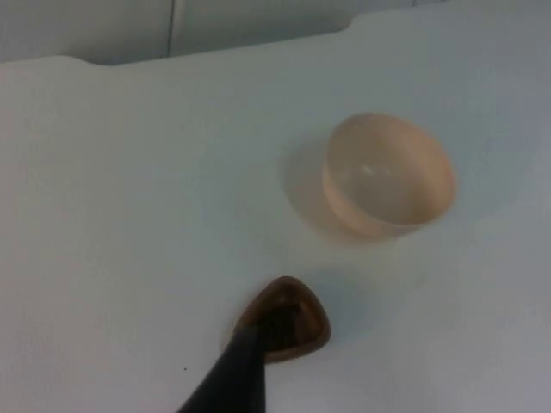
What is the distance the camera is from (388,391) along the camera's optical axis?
19.43 inches

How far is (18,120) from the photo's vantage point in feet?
1.819

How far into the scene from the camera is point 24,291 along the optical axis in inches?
18.22

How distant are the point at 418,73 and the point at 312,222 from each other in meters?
0.321

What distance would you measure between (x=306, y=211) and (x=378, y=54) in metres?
0.308

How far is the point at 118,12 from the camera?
0.582 meters

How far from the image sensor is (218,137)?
607mm

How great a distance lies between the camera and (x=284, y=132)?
63.6 centimetres

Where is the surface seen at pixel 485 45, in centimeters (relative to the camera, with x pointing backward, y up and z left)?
(-83.1, 26.7, -32.1)

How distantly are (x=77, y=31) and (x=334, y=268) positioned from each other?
37.8 centimetres

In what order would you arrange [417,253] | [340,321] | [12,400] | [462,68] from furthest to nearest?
[462,68] → [417,253] → [340,321] → [12,400]

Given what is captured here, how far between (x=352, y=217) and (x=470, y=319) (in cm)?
16.8

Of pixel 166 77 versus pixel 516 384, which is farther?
pixel 166 77

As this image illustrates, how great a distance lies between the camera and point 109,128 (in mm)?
577

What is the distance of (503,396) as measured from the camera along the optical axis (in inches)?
20.41

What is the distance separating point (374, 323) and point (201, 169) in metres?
0.245

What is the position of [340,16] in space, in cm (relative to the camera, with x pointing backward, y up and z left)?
(-77.1, 28.9, -8.9)

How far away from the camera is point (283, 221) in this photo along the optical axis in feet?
1.857

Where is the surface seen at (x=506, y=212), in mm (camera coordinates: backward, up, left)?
(-650, 4, -278)

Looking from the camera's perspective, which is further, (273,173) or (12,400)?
(273,173)

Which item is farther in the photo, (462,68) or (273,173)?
(462,68)

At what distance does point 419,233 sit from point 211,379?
537 millimetres

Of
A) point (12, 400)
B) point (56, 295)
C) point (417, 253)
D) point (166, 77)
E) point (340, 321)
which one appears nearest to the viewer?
point (12, 400)
